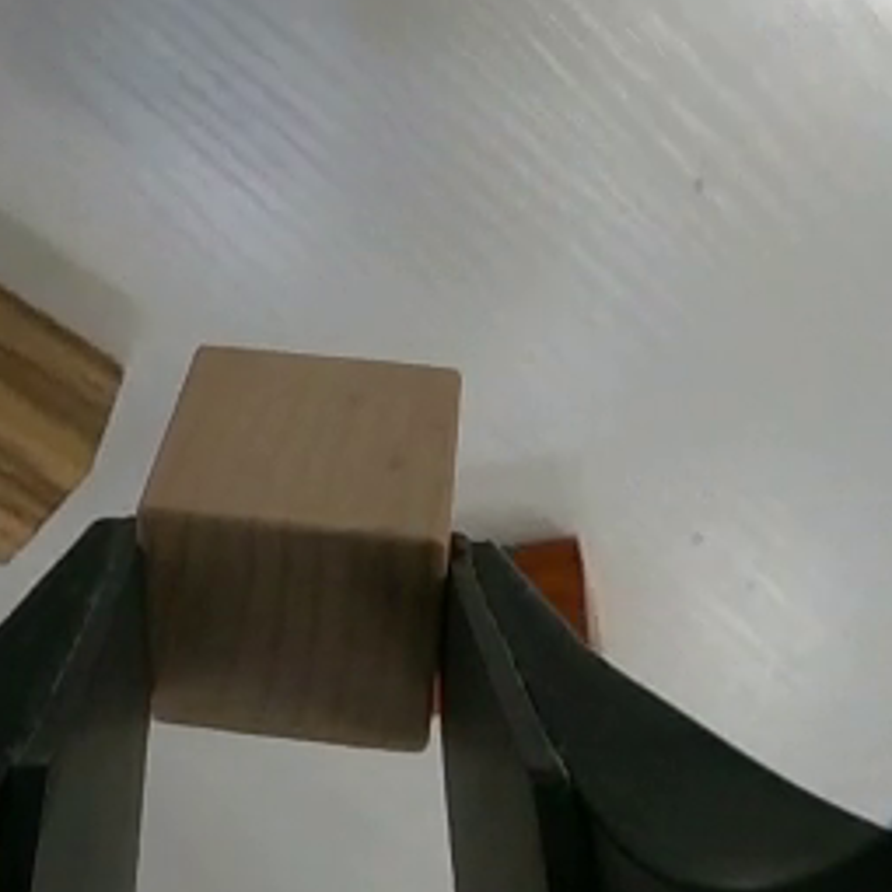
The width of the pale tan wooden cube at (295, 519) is 3 centimetres.
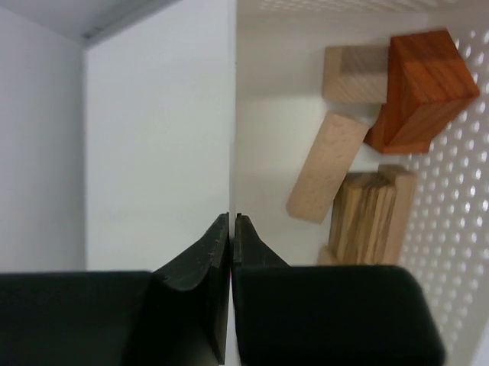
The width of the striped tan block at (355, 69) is 4 centimetres.
